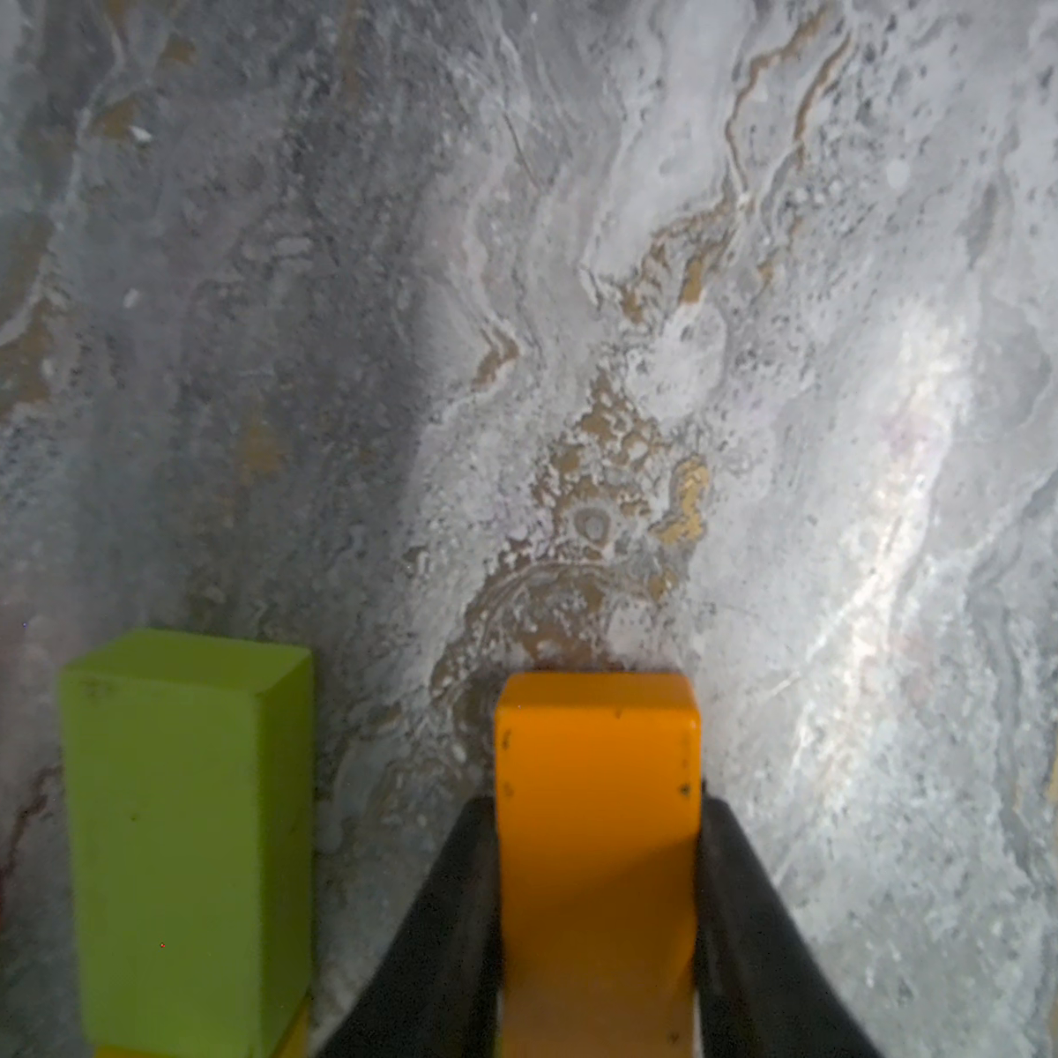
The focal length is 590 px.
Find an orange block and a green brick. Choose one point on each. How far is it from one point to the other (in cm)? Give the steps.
Orange block: pixel (595, 740), depth ≈ 7.9 cm
Green brick: pixel (184, 711), depth ≈ 8.1 cm
Offset in the image plane ≈ 5.6 cm
Depth offset = 8.1 - 7.9 = 0.2 cm
Straight-line distance = √(offset in the image plane² + depth offset²) = √(5.6² + 0.2²) = 5.6 cm
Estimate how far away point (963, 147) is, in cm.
7.8
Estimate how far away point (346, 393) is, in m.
0.087
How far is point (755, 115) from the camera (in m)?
0.079
